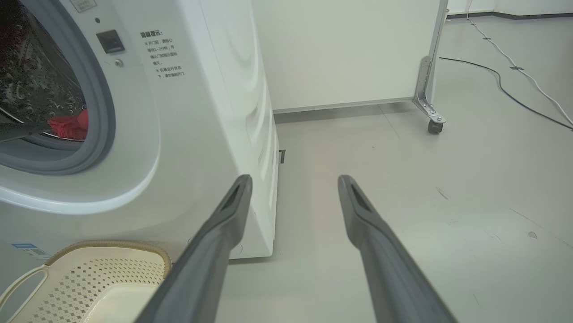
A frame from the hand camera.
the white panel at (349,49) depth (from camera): 72cm
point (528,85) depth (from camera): 93cm
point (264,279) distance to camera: 44cm
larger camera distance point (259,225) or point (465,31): Point (465,31)
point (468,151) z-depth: 67cm
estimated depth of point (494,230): 47cm
